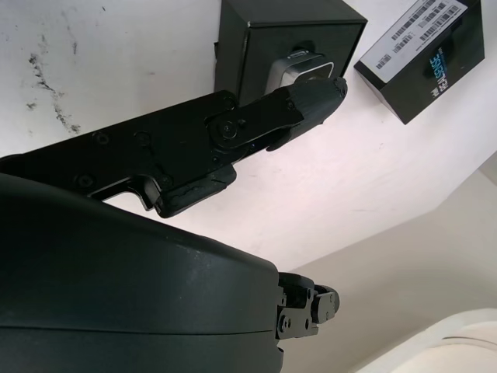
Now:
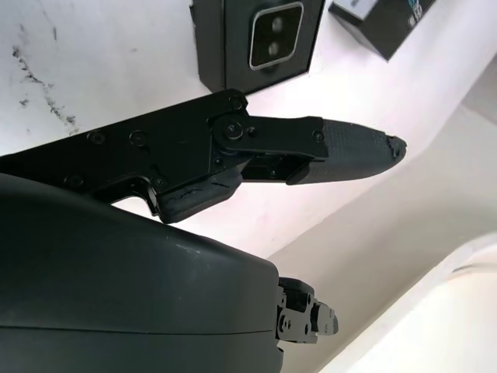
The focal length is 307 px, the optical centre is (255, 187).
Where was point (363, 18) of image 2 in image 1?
[387, 81]
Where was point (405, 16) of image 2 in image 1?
[431, 87]
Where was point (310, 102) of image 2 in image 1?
[321, 147]
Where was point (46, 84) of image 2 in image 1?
[56, 92]
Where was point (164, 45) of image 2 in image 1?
[182, 74]
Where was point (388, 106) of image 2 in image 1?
[401, 162]
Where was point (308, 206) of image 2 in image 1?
[303, 244]
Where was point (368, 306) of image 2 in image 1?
[346, 357]
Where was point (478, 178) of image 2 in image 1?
[483, 247]
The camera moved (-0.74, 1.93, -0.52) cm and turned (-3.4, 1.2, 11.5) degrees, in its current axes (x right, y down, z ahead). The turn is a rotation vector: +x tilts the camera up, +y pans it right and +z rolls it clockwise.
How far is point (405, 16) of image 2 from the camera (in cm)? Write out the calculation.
Match in image 1: (431, 87)
Lens distortion: small
Without the rotation = (431, 87) rotated by (3.4, -1.2, -11.5) degrees = (401, 35)
Shift in y = 35 − 16 = 19 px
Pixels from centre = 35 − 187 = -152 px
Depth = (focal length × move down − pixels from centre × move ahead) ÷ shift = (307 × 1.93 − (-152) × (-0.52)) ÷ 19 = (592.51 − 79.04) ÷ 19 = 513.47 ÷ 19 = 27.0 cm
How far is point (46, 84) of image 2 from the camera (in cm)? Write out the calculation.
Match in image 1: (56, 92)
Lens distortion: small
Without the rotation = (56, 92) rotated by (3.4, -1.2, -11.5) degrees = (26, 114)
Shift in y = 114 − 84 = 30 px
Pixels from centre = 114 − 187 = -73 px
Depth = (focal length × move down − pixels from centre × move ahead) ÷ shift = (307 × 1.93 − (-73) × (-0.52)) ÷ 30 = (592.51 − 37.96) ÷ 30 = 554.55 ÷ 30 = 18.5 cm
